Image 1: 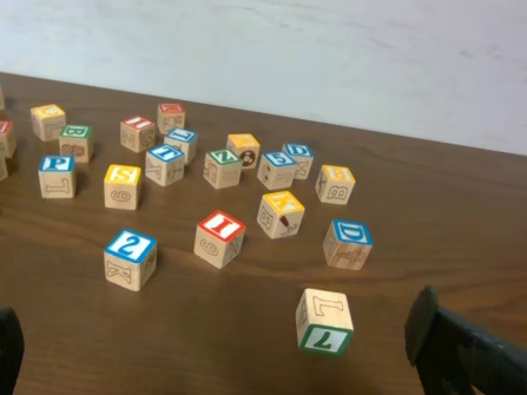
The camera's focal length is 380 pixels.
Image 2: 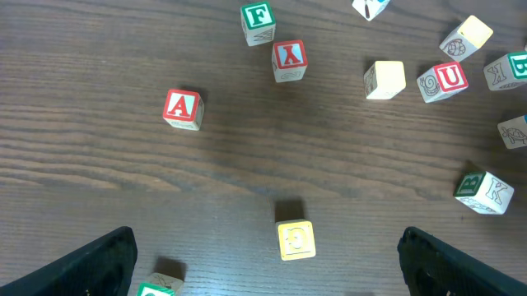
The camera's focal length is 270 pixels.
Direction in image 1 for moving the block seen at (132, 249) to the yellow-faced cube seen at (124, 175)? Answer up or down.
up

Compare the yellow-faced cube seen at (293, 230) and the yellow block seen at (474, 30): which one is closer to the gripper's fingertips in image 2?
yellow-faced cube

